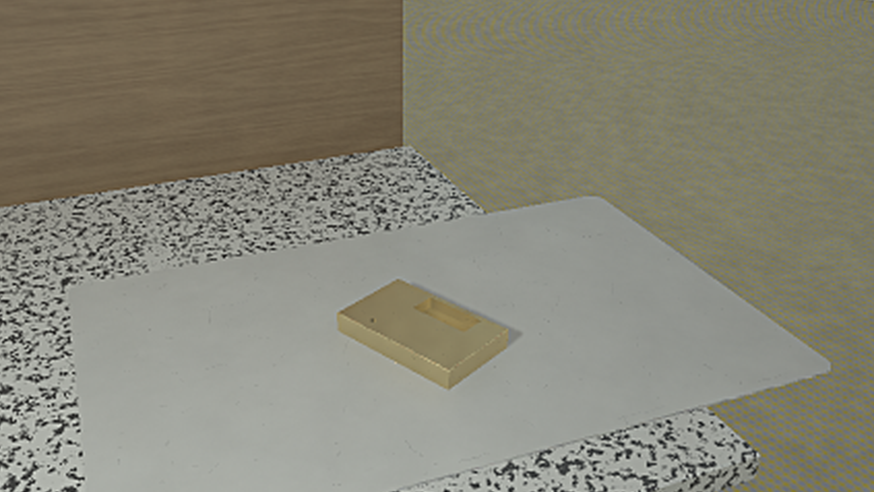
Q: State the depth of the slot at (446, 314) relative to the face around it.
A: About 1.2 centimeters.
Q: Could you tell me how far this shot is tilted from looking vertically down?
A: About 62°.
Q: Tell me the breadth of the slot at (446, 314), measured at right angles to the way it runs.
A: About 2.6 centimeters.
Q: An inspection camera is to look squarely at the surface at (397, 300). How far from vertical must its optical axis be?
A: About 0°.
